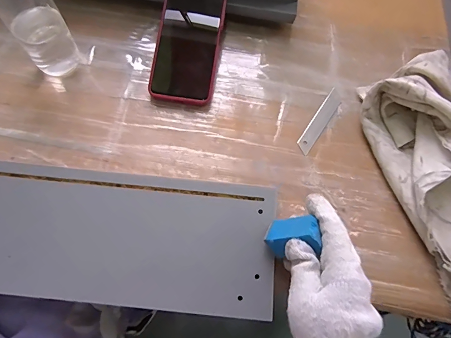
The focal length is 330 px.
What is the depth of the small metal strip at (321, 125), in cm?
41.6
